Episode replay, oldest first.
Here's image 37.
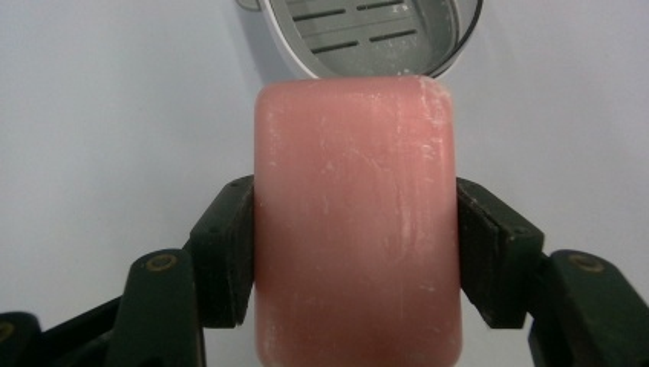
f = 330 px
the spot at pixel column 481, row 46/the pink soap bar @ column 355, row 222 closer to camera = The pink soap bar @ column 355, row 222
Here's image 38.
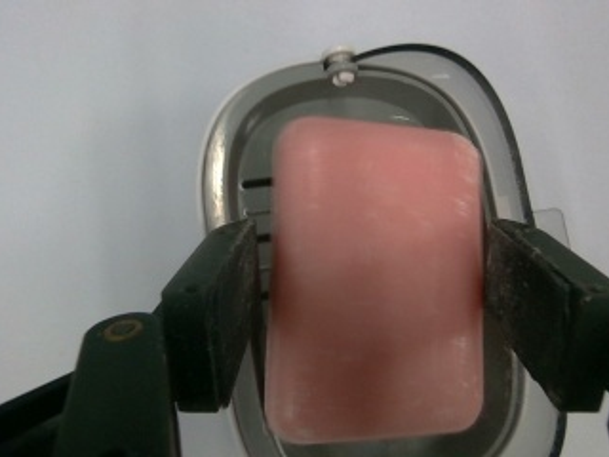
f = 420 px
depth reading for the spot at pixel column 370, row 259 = 8.4 cm
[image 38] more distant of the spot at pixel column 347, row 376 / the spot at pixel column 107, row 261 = The spot at pixel column 107, row 261
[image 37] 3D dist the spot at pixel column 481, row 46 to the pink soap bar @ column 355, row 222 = 15.7 cm
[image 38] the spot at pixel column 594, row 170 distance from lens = 15.2 cm
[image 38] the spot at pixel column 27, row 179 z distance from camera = 17.9 cm
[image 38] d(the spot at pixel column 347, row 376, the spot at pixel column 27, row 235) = 15.5 cm
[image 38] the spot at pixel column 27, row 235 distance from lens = 17.7 cm
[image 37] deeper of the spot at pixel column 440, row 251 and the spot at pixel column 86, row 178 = The spot at pixel column 86, row 178
